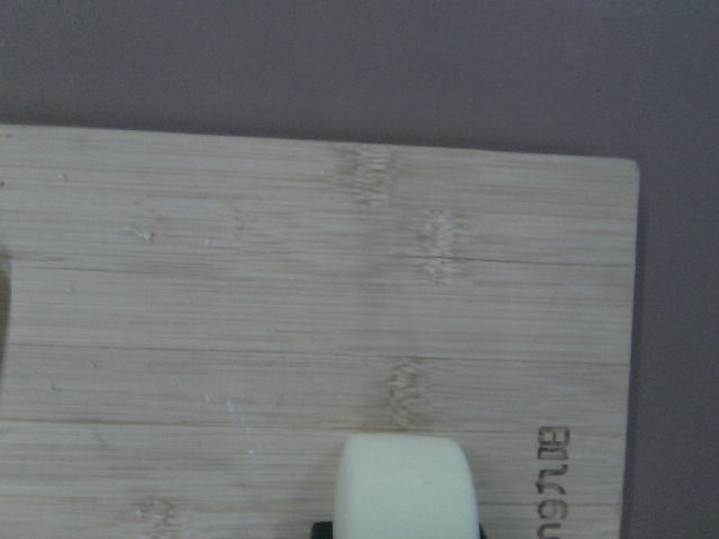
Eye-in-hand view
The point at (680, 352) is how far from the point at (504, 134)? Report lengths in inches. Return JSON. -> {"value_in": 3.8}
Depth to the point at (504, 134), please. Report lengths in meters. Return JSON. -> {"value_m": 0.176}
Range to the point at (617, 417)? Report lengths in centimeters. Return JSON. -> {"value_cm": 16.3}
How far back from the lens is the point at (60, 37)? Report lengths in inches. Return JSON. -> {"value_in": 6.6}
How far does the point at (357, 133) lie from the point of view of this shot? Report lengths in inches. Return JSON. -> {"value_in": 6.8}
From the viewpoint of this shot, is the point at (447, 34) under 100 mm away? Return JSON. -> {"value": false}
